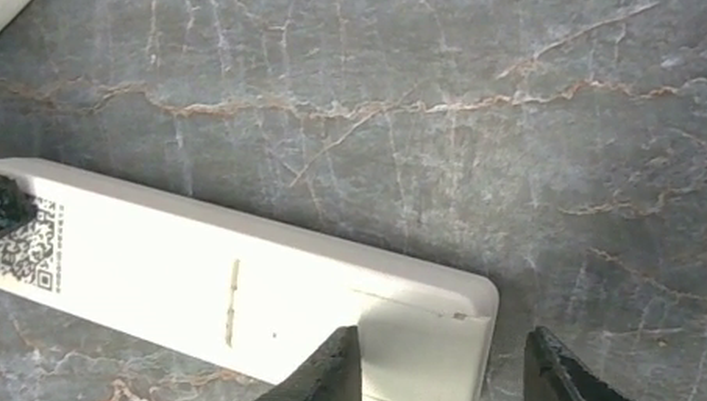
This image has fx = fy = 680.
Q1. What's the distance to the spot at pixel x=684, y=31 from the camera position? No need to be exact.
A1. About 5 in from the camera.

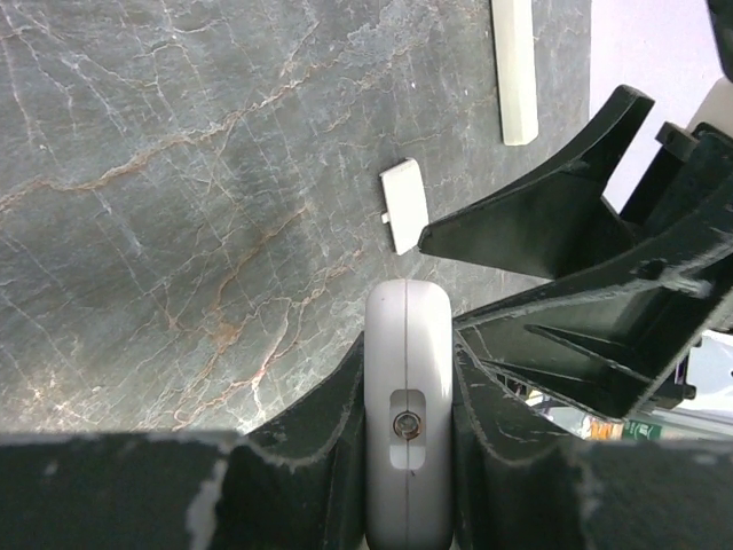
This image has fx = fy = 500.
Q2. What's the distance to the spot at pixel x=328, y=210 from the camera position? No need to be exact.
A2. About 9 in from the camera.

